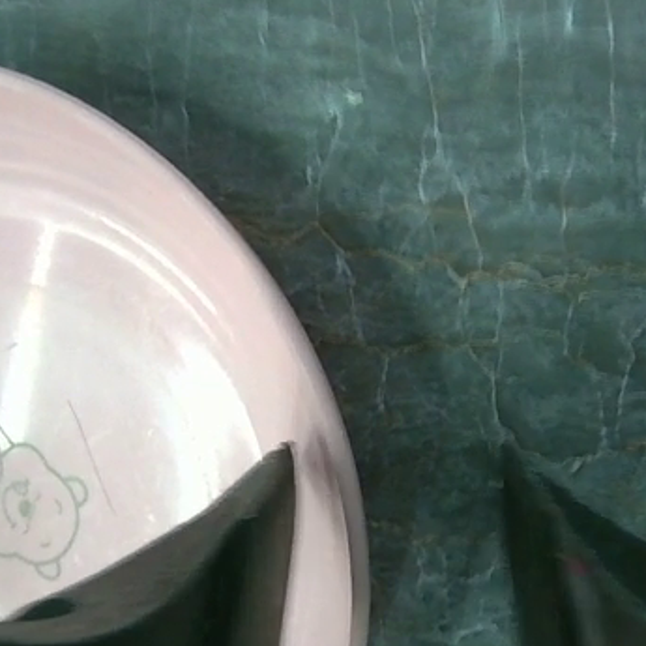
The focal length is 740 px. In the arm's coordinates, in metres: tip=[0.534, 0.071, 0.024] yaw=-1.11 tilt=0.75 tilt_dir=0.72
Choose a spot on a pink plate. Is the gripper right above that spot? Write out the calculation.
Pink plate: at (62, 356)
Where the gripper would land: (411, 458)
Offset right in the picture ≈ -0.081 m
Offset up in the picture ≈ 0.020 m
Picture right, in the arm's axes = (cos(yaw), sin(yaw)) = (cos(-1.11), sin(-1.11)) = (0.445, -0.896)
Picture up, in the arm's axes = (-sin(yaw), cos(yaw)) = (0.896, 0.445)
Move = offset right · picture right + offset up · picture up = -0.081 · (0.445, -0.896) + 0.020 · (0.896, 0.445) = (-0.018, 0.081) m
Goal = tip + move = (0.534, 0.071) + (-0.018, 0.081) = (0.516, 0.152) m
Length of the move = √((-0.018)² + 0.081²) = 0.083 m
Lined up (within 0.02 m)? 0.083 ≥ 0.02, so no
